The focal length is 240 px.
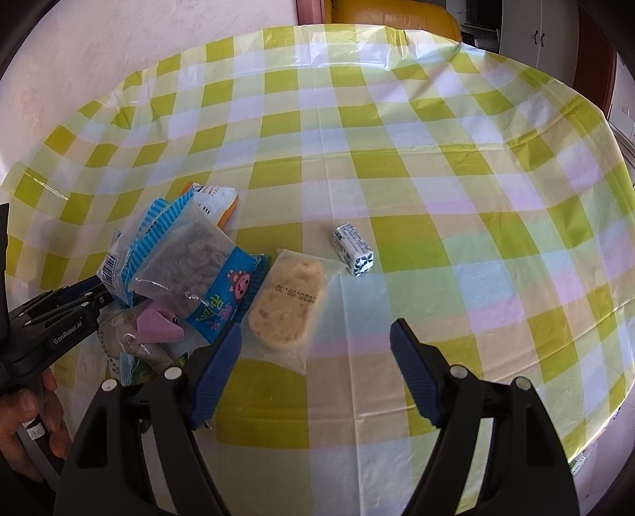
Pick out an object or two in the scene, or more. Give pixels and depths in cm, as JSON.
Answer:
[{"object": "small wrapped candy", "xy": [353, 249], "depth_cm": 15.8}, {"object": "pale cake", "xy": [284, 307], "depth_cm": 14.1}]

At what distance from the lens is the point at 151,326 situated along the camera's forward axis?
122mm

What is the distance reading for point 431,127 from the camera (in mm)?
268

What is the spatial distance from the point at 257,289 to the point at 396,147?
230 mm

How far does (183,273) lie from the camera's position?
126mm

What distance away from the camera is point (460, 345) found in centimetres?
13.2

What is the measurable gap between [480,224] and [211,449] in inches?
10.79

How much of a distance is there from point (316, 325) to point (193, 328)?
89 mm

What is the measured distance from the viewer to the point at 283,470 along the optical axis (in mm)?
99

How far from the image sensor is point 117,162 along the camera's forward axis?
0.950ft

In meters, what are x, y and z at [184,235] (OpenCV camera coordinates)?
(-0.081, -0.016, 0.135)

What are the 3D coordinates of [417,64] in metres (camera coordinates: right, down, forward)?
(0.184, -0.359, 0.308)

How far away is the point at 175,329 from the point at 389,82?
0.438m

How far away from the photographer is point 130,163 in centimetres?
29.8

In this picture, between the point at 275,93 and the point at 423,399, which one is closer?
the point at 423,399

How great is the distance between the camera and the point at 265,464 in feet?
0.332

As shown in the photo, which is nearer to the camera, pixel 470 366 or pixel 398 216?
pixel 470 366

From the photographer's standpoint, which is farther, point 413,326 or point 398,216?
point 398,216
